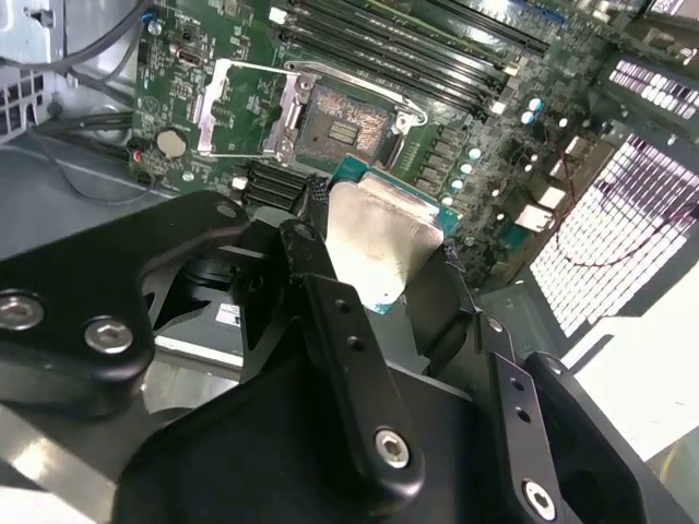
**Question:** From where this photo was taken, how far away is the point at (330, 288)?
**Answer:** 9.0 centimeters

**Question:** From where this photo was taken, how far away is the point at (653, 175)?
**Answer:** 23.9 centimeters

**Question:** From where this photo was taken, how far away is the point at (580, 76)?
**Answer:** 28.2 centimeters

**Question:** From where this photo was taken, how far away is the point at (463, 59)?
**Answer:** 27.5 centimeters

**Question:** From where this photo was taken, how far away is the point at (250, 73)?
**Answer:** 28.6 centimeters

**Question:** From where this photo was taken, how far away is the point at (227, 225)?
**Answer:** 9.9 centimeters

